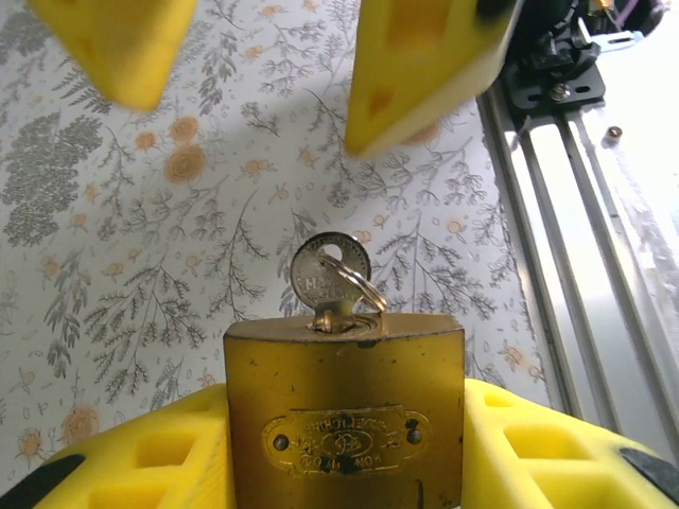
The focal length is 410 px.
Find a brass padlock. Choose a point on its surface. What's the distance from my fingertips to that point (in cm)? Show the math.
Where the fingertips would meet: pixel (351, 406), depth ≈ 9.4 cm
Brass padlock: pixel (345, 415), depth ≈ 7.6 cm
Forward = object depth - fingertip depth = 7.6 - 9.4 = -1.8 cm
Right of the fingertips ≈ -0.1 cm
Down from the fingertips ≈ -0.5 cm
Distance = √(forward² + right² + down²) = √((-1.8)² + (-0.1)² + (-0.5)²) = 1.9 cm
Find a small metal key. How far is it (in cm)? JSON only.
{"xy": [330, 274], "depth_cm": 8.3}
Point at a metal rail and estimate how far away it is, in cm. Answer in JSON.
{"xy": [573, 244], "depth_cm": 27.7}
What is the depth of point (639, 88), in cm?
31.5
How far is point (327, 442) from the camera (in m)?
0.08
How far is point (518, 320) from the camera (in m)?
0.26
